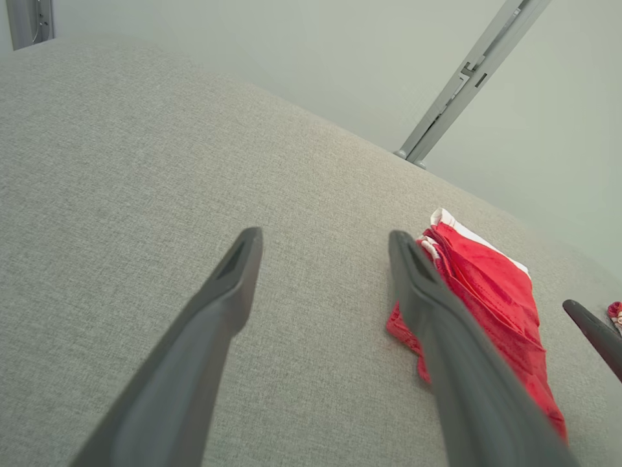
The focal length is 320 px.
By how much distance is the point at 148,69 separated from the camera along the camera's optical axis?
1.237 ft

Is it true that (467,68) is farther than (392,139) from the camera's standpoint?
No

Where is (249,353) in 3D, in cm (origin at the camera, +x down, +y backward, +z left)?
(8.1, -21.5, 4.1)

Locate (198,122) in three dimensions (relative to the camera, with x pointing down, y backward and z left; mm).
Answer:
(-120, -338, 121)

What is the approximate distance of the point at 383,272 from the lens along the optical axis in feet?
0.986

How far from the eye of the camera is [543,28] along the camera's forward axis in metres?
0.621

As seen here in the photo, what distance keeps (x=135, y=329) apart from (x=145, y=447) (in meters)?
0.167

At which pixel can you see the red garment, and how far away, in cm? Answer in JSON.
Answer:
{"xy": [484, 292], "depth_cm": 28.4}

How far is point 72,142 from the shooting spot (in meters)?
0.258

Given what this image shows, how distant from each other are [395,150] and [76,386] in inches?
33.21

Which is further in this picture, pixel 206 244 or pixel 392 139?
pixel 392 139

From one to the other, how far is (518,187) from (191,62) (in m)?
0.883

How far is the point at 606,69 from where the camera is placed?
2.111 feet

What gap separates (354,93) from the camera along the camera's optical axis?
77.8cm

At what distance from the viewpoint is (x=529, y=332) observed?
279 mm

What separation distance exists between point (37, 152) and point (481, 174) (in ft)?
3.092

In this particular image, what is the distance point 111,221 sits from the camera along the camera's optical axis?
229 millimetres

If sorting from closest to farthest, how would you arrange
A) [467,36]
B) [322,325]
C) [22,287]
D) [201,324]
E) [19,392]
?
[201,324] → [19,392] → [22,287] → [322,325] → [467,36]
